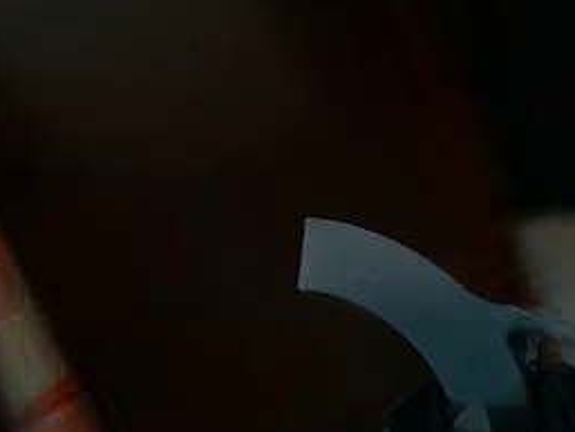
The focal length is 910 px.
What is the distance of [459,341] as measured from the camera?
0.101m

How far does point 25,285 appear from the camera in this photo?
34.1 centimetres

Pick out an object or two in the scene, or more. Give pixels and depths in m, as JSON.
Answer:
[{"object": "thin pale paper scrap", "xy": [408, 303], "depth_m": 0.104}]

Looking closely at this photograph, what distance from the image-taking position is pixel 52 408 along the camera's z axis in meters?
0.290

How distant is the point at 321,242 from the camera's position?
4.34 inches
